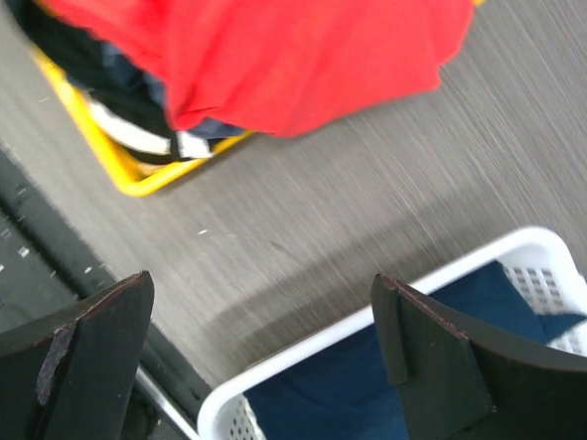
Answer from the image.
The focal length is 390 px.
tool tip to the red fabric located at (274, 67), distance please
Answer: 6.9 in
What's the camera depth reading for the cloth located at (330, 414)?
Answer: 12.1 in
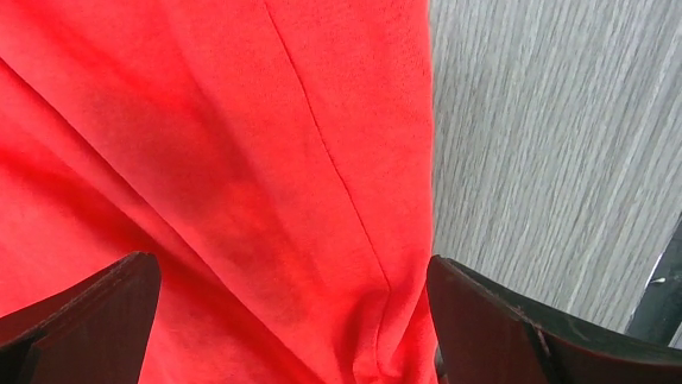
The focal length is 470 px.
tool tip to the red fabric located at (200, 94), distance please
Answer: 2.7 in
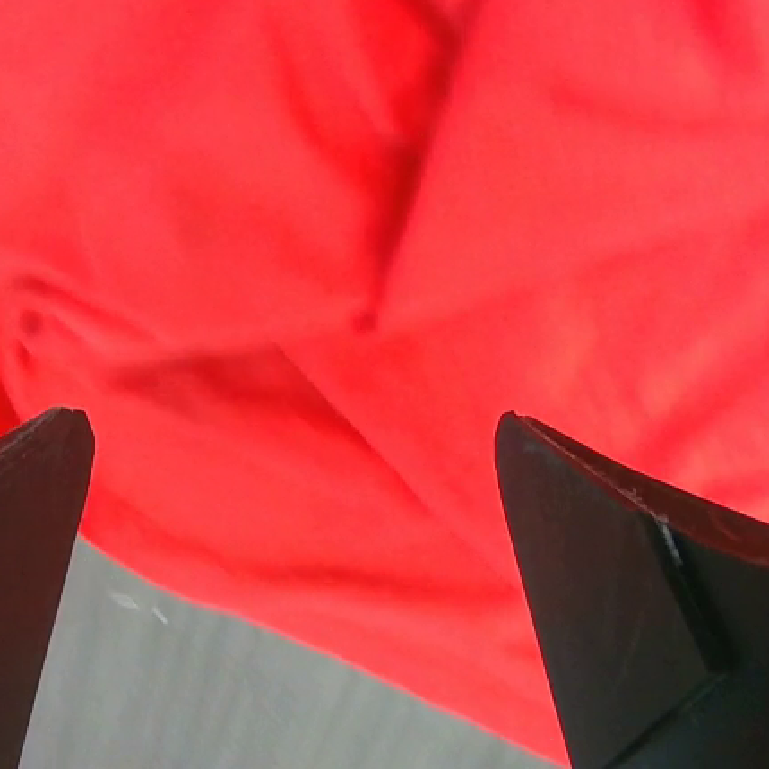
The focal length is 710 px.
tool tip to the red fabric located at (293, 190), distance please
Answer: 3.5 in
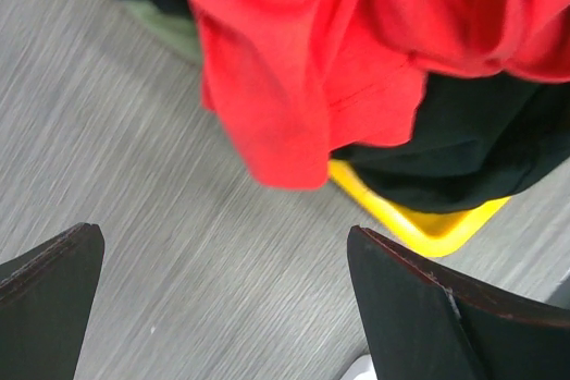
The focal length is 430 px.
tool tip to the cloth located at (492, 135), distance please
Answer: 5.9 in
